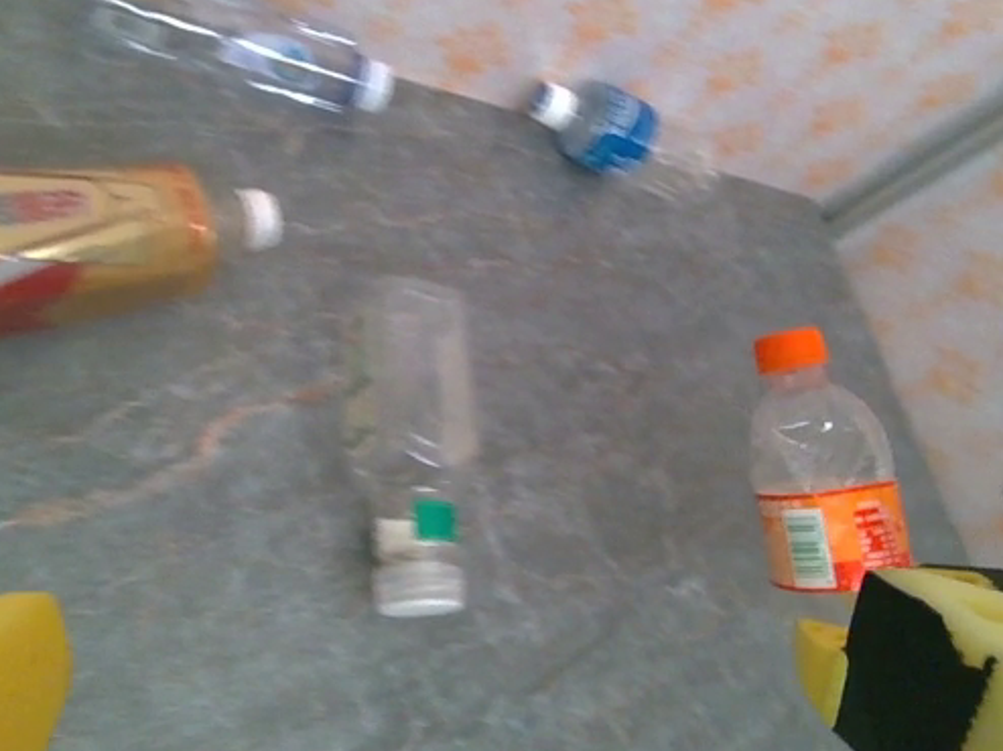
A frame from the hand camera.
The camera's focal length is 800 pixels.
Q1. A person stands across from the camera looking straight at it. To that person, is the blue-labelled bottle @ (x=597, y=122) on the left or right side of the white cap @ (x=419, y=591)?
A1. Left.

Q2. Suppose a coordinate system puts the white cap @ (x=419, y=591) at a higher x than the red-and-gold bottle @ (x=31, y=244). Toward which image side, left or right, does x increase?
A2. Right.

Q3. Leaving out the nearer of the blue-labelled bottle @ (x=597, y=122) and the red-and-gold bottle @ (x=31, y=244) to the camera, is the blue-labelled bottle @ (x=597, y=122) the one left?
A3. Yes.

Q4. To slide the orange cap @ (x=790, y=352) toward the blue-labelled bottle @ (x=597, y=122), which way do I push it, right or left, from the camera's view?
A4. Left.

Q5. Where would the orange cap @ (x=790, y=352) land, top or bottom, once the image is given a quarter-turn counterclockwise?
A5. Top.

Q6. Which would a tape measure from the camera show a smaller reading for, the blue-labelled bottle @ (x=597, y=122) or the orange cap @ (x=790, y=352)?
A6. The orange cap.

